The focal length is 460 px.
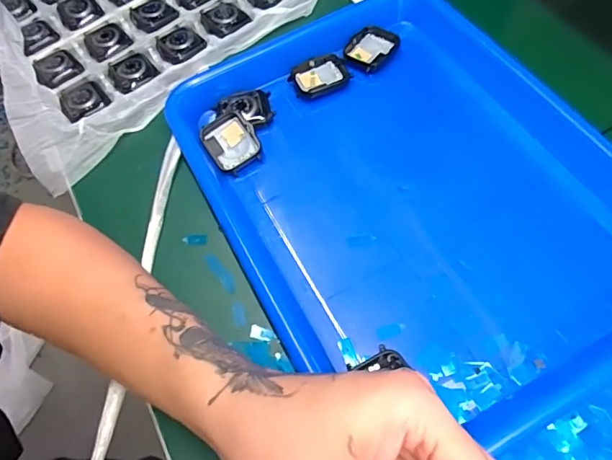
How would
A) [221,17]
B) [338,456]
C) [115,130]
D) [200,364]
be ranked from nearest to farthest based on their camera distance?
1. [338,456]
2. [200,364]
3. [115,130]
4. [221,17]

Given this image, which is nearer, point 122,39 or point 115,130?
point 115,130

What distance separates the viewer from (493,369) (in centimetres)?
27.2

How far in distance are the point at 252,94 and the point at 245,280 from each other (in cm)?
15.9

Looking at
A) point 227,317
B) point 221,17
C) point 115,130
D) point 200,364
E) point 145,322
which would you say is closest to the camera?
point 200,364

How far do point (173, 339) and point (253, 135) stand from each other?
189 mm

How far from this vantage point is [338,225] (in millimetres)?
327

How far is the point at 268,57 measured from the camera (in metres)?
0.39

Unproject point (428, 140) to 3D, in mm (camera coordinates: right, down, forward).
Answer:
(92, -68, 350)

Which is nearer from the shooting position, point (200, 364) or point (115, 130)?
point (200, 364)

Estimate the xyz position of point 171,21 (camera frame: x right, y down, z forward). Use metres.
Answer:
(-0.127, -0.196, 0.435)

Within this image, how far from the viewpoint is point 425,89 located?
1.217 ft

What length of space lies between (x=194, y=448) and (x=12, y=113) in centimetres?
30.5

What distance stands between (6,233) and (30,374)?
0.91 m

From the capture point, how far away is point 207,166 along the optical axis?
35.6 centimetres

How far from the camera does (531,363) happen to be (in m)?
0.27

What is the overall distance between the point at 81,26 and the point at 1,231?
0.26m

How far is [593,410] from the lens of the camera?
0.26 m

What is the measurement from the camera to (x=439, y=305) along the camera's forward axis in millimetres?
292

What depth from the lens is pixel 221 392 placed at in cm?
19.6

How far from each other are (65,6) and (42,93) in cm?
13.0

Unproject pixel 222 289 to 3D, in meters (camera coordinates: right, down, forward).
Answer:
(-0.057, 0.041, 0.318)

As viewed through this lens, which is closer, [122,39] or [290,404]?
[290,404]
